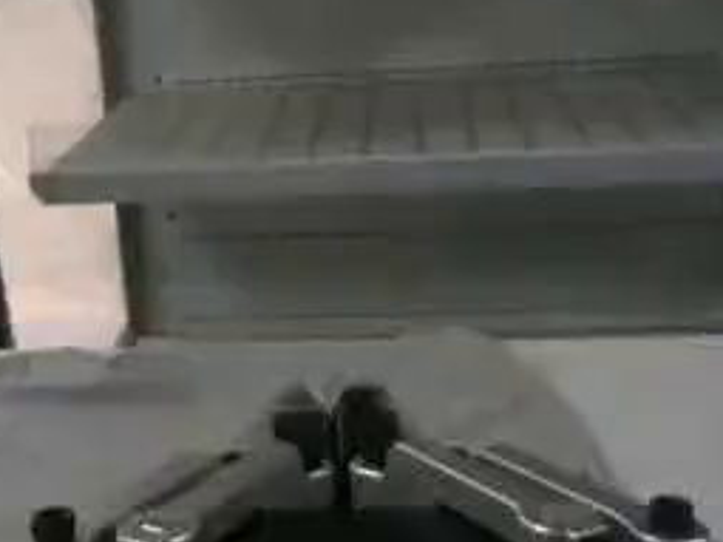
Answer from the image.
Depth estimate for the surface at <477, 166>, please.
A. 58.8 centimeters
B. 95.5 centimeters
B. 95.5 centimeters

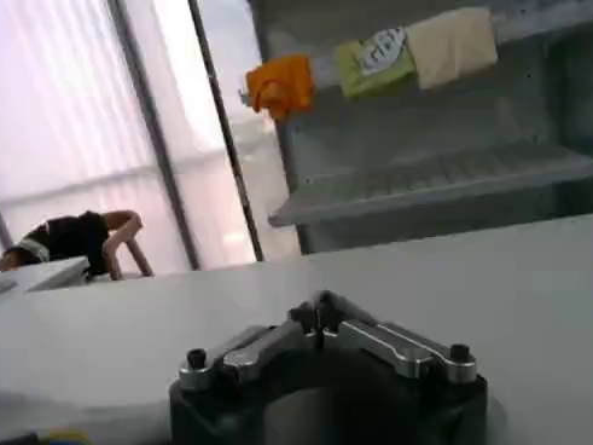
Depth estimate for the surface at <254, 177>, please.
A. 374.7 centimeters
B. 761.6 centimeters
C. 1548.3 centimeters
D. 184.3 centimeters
D. 184.3 centimeters

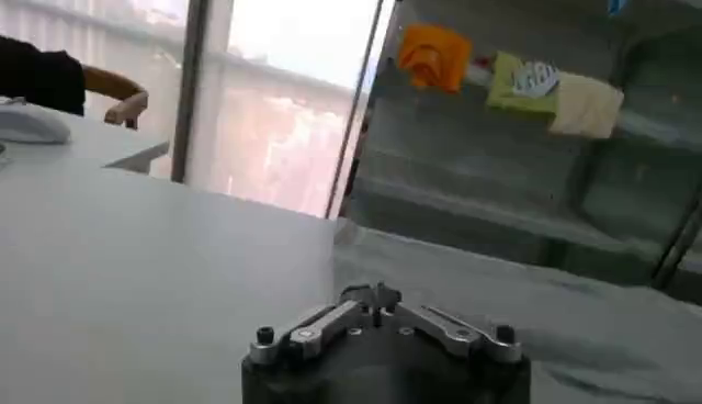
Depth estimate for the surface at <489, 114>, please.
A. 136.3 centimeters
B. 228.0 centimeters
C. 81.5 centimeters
A. 136.3 centimeters

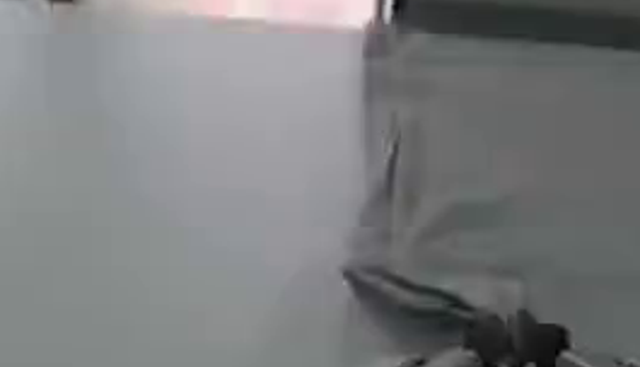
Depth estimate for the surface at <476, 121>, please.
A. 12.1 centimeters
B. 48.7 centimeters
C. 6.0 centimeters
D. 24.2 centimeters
B. 48.7 centimeters

